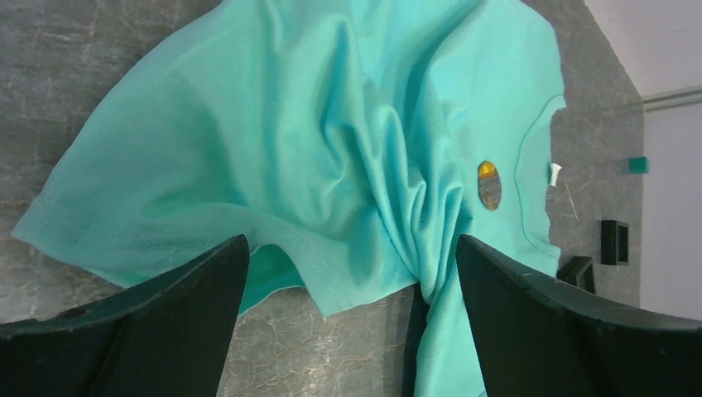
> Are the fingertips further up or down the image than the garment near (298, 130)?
down
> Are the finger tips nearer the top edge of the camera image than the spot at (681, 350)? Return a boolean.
true
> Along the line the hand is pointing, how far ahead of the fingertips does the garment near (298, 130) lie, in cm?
7.0 cm
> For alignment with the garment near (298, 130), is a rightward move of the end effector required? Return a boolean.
false
